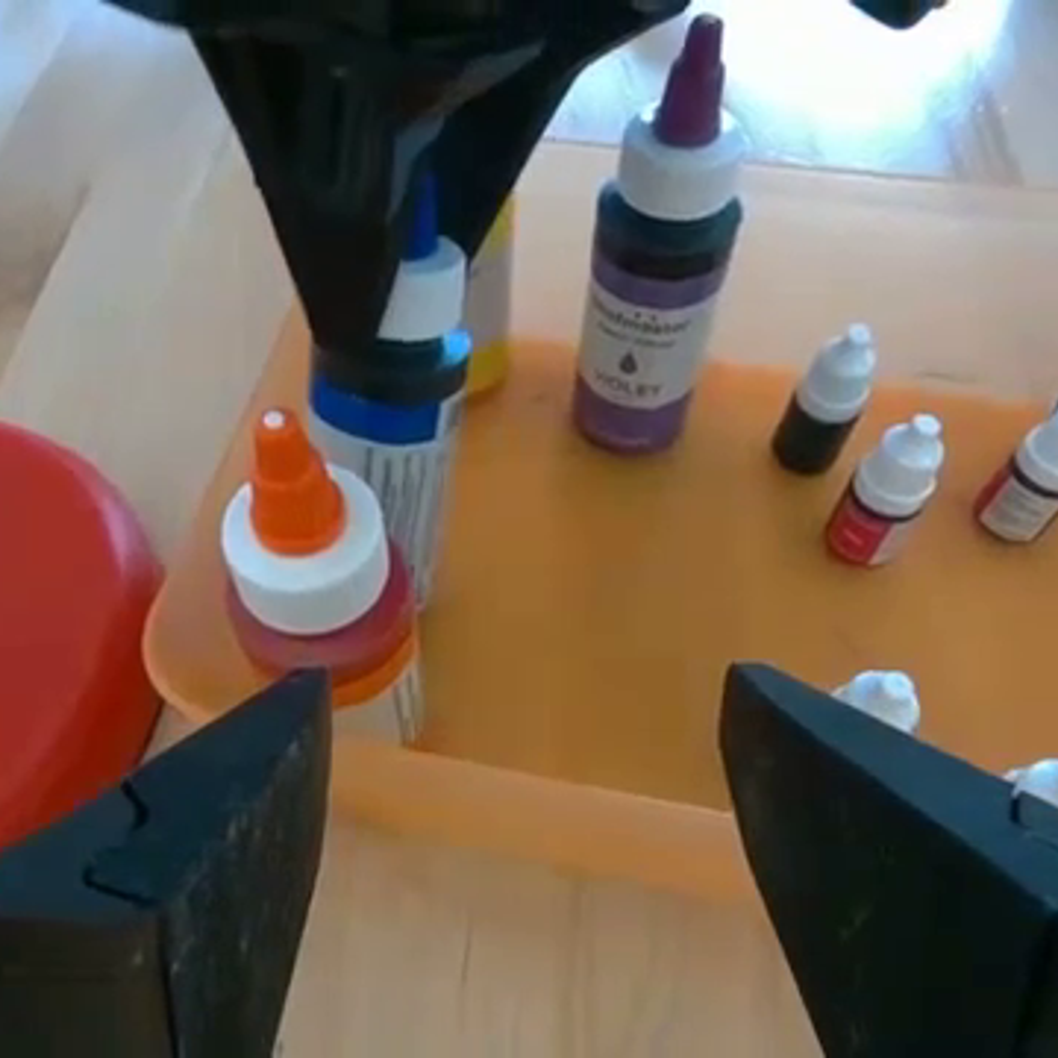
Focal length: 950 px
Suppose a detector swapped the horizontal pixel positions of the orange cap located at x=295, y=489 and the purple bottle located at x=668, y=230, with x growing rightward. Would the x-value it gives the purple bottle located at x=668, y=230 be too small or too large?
too small
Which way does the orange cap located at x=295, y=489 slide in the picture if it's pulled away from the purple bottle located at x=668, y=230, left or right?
left
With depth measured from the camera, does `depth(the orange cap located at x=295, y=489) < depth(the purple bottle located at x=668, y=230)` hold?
yes
